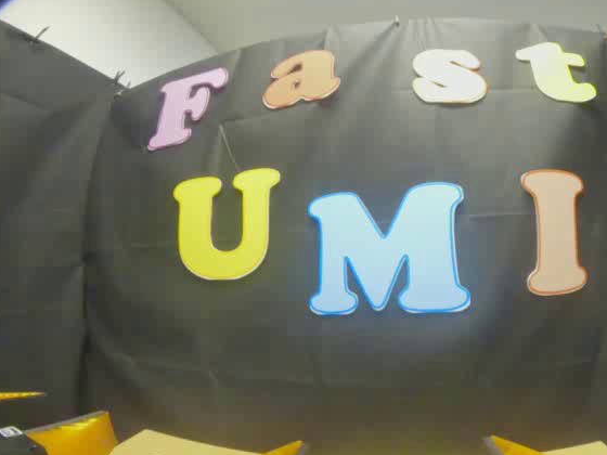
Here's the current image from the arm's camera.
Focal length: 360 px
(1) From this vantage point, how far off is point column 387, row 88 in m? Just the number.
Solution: 0.747
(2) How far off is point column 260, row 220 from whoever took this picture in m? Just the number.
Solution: 0.796
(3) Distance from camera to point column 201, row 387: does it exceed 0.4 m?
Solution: Yes
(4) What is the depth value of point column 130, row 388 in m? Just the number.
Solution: 0.821
